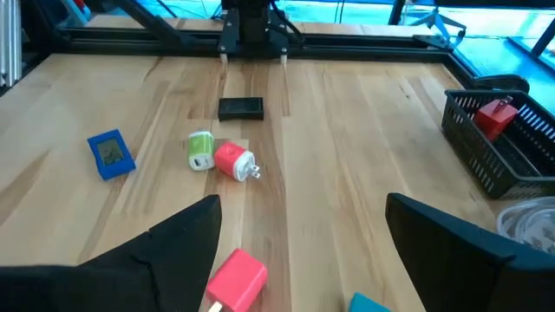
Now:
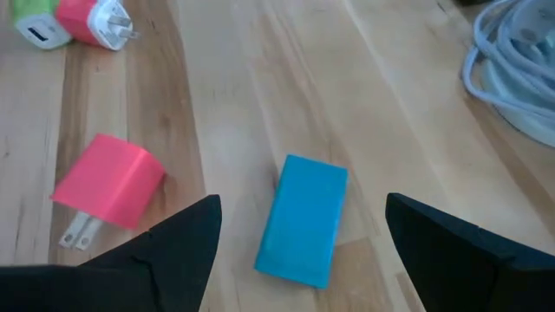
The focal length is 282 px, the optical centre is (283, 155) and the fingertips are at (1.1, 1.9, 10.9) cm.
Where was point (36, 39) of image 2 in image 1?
[194, 165]
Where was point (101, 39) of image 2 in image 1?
[236, 174]
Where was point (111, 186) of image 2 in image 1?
[243, 289]
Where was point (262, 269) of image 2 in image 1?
out of view
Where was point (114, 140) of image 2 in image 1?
[246, 255]
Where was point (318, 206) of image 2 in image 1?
out of view
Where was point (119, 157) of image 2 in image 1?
[248, 268]
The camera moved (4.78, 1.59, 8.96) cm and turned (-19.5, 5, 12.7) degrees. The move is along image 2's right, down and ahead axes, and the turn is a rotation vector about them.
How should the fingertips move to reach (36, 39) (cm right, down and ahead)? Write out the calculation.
Match in image 1: (194, 165)
Lens distortion: small
With the camera's turn undone = (194, 165) rotated by (19.5, -5, -12.7) degrees = (156, 90)
Parallax in x = 156 - 36 = 120 px
Pixels from centre = 156 - 283 = -127 px
Depth = (focal length · move right - pixels from centre · move ahead) / parallax = (282 · 4.78 - (-127) · 8.96) / 120 = (1347.96 - (-1137.92)) / 120 = 2485.88 / 120 = 20.7 cm
Right of the camera ≈ -18.4 cm
Down from the camera ≈ -8.7 cm
Offset = (right, down, depth) - fingertips = (-18.4, -8.7, 20.7) - (1.1, 1.9, 10.9) = (-19.5, -10.6, 9.8) cm
Would closing now pinch that exact spot? no
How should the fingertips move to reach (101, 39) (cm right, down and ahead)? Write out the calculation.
Match in image 1: (236, 174)
Lens distortion: small
With the camera's turn undone = (236, 174) rotated by (19.5, -5, -12.7) degrees = (203, 90)
Parallax in x = 203 - 101 = 102 px
Pixels from centre = 203 - 283 = -80 px
Depth = (focal length · move right - pixels from centre · move ahead) / parallax = (282 · 4.78 - (-80) · 8.96) / 102 = (1347.96 - (-716.8)) / 102 = 2064.76 / 102 = 20.2 cm
Right of the camera ≈ -13.2 cm
Down from the camera ≈ -8.5 cm
Offset = (right, down, depth) - fingertips = (-13.2, -8.5, 20.2) - (1.1, 1.9, 10.9) = (-14.3, -10.4, 9.3) cm
Would closing now pinch that exact spot? no
